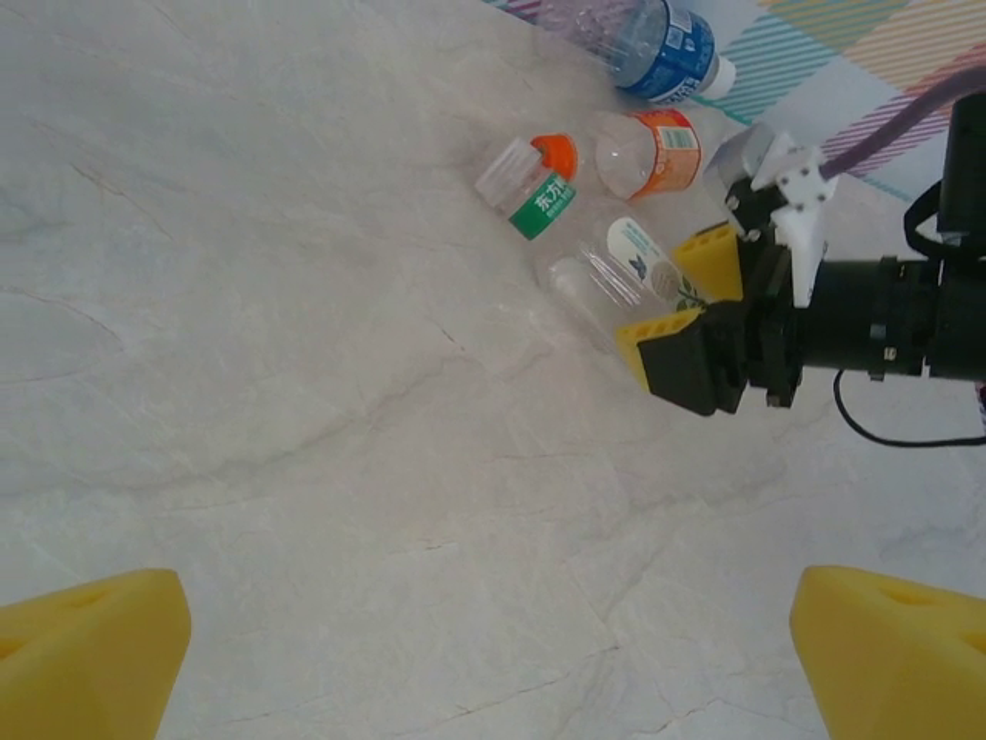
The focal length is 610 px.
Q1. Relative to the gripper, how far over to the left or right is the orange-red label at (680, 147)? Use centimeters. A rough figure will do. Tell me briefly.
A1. 13 centimeters right or so.

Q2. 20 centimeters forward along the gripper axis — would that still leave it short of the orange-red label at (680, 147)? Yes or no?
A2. yes

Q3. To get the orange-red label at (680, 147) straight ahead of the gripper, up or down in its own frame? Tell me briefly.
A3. It's up in the gripper's frame.

